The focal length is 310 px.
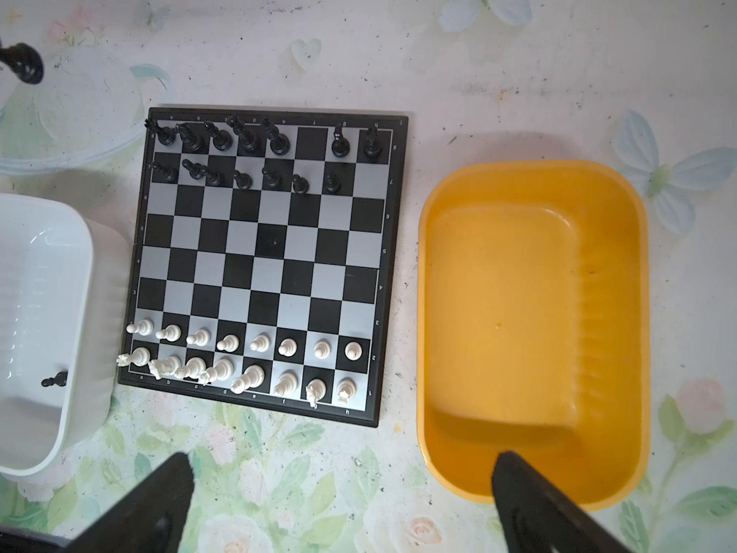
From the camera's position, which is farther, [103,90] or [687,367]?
[103,90]

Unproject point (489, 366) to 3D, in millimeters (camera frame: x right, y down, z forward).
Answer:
(114, 82, 303)

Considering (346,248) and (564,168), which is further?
(346,248)

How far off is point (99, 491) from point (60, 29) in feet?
1.698

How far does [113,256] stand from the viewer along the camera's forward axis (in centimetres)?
29.7

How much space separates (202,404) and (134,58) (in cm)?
38.4

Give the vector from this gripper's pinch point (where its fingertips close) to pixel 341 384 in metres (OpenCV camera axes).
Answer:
(-0.018, 0.041, 0.197)

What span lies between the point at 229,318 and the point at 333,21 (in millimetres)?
316

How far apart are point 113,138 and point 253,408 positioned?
335mm

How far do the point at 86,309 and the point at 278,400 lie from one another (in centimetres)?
19.7

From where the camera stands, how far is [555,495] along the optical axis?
0.240 ft

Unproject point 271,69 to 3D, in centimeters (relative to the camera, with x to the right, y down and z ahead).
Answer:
(-10.9, -21.2, 34.4)

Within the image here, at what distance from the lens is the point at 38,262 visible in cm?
33.7

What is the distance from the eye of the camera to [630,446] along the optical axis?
0.242m

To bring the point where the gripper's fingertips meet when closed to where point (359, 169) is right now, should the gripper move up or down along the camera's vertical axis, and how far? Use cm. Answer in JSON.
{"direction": "up", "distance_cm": 15.2}

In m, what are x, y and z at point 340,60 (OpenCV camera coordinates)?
(-0.032, -0.214, 0.341)

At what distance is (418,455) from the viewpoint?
0.304 meters

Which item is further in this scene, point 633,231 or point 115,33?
point 115,33

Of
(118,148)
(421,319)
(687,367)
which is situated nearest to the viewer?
(421,319)

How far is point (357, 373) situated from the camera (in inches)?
11.66

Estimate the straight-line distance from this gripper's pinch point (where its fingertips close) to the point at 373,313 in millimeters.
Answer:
211

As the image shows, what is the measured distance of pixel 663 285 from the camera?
307 mm

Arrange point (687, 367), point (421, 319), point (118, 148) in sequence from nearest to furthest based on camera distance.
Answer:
point (421, 319)
point (687, 367)
point (118, 148)

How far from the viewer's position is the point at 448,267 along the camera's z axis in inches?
12.27

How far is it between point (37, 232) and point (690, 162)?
2.237 feet

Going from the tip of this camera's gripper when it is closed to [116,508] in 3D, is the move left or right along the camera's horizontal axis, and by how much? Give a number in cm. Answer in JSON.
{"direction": "left", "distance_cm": 4.7}

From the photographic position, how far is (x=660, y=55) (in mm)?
324
